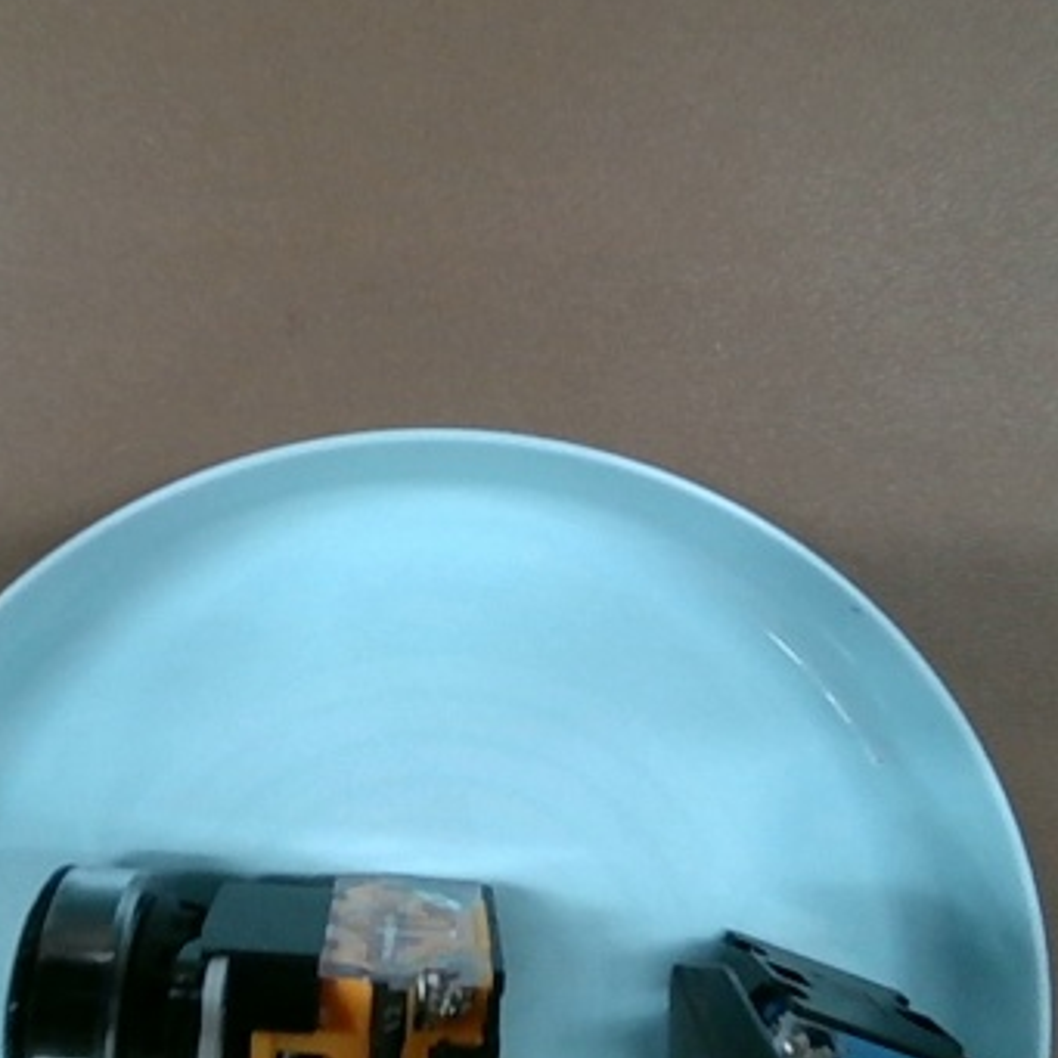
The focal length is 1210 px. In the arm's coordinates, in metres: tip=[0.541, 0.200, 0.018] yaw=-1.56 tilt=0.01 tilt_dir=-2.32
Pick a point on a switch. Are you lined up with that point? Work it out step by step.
Switch: at (265, 1019)
Where the gripper would land: (322, 995)
Error right in the picture ≈ -0.007 m
Error up in the picture ≈ 0.000 m
Picture right, in the arm's axes = (cos(yaw), sin(yaw)) = (cos(-1.56), sin(-1.56)) = (0.011, -1.000)
Picture up, in the arm's axes = (-sin(yaw), cos(yaw)) = (1.000, 0.011)
Move = error right × picture right + error up × picture up = -0.007 × (0.011, -1.000) + 0.000 × (1.000, 0.011) = (0.000, 0.007) m
Goal = tip + move = (0.541, 0.200) + (0.000, 0.007) = (0.541, 0.207) m
Length of the move = √(0.000² + 0.007²) = 0.007 m
Lined up (within 0.02 m)? 0.007 < 0.02, so yes
